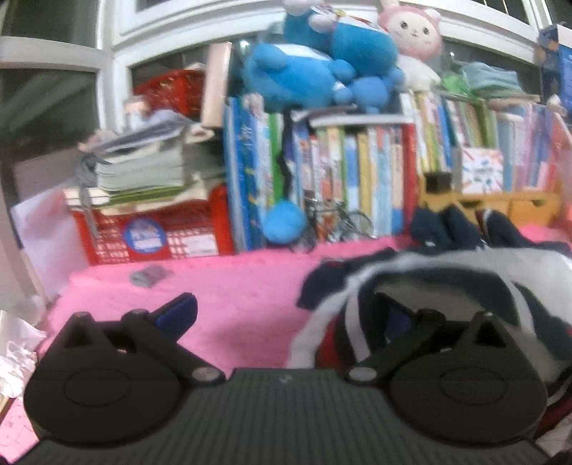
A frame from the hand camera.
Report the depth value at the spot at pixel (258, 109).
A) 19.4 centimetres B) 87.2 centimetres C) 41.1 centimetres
C) 41.1 centimetres

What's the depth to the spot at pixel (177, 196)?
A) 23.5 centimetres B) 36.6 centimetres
B) 36.6 centimetres

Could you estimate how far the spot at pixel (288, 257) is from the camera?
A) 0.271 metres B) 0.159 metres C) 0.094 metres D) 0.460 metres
D) 0.460 metres

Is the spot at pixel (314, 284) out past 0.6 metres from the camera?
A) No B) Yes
A) No

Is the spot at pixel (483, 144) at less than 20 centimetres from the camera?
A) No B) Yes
A) No

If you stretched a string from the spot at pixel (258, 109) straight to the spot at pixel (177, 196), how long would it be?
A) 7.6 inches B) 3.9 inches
A) 7.6 inches

